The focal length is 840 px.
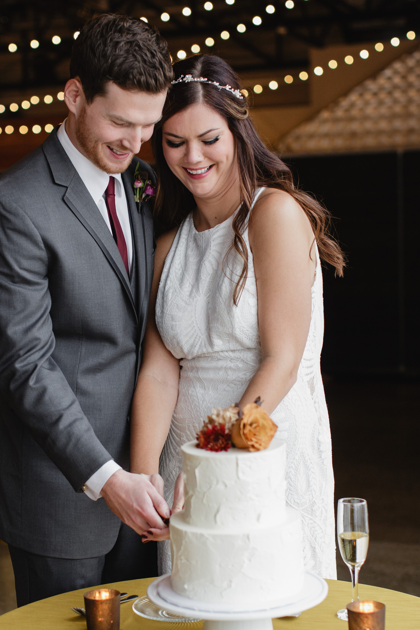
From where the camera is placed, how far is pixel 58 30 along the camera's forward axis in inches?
602

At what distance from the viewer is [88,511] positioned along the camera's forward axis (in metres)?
1.89

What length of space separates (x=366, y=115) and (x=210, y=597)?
27.7ft

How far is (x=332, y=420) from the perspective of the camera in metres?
7.00

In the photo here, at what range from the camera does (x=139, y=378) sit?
207cm

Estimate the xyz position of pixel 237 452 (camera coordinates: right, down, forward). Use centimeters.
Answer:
(4, 22, 130)

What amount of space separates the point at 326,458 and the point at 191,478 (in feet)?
3.01

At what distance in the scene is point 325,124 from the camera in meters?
9.28

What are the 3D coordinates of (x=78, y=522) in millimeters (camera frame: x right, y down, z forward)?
(-300, 474, 1883)

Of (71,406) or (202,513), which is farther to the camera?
(71,406)

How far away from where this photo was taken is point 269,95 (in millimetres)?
12364

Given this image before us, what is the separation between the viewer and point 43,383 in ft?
5.77

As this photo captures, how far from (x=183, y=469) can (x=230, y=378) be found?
0.74 metres

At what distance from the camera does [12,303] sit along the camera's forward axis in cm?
179

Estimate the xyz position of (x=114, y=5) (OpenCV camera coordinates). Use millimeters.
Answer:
(-1416, -4583, 12613)

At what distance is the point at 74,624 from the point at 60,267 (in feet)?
2.49

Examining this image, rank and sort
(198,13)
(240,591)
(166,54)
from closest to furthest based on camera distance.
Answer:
(240,591), (166,54), (198,13)

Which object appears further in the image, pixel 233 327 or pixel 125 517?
pixel 233 327

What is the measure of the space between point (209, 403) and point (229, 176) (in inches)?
23.1

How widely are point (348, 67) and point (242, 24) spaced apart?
412cm

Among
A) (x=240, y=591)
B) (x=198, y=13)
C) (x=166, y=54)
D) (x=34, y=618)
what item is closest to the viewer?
(x=240, y=591)

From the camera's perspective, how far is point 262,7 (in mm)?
12933

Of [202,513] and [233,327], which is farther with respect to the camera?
[233,327]
